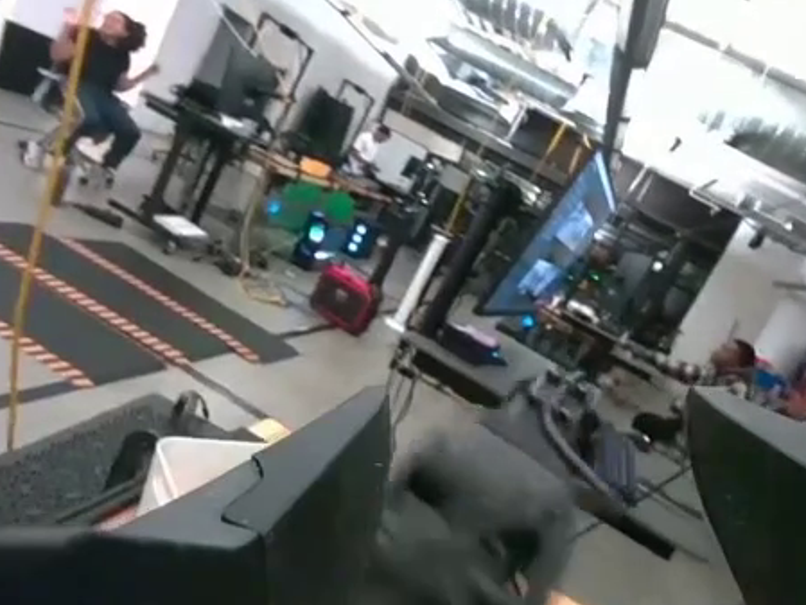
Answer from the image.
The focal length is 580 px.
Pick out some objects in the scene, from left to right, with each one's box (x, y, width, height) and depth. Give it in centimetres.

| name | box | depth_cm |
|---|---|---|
| office chair | [18, 68, 79, 117] | 497.4 |
| white plastic bin | [136, 436, 130, 79] | 63.7 |
| computer monitor | [190, 7, 90, 111] | 418.7 |
| red portable case | [311, 264, 70, 72] | 444.5 |
| silver ventilation duct | [431, 29, 145, 79] | 472.6 |
| computer monitor | [476, 151, 142, 165] | 146.2 |

